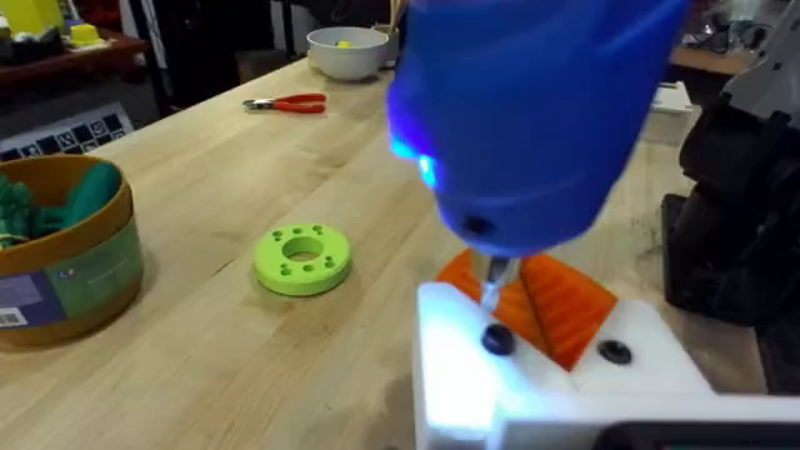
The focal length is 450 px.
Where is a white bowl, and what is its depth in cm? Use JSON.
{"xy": [348, 50], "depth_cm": 79.5}
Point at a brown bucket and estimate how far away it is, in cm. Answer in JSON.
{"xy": [63, 270], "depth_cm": 31.4}
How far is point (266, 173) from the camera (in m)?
0.576
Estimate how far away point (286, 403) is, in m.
0.317
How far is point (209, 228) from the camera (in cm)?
47.8
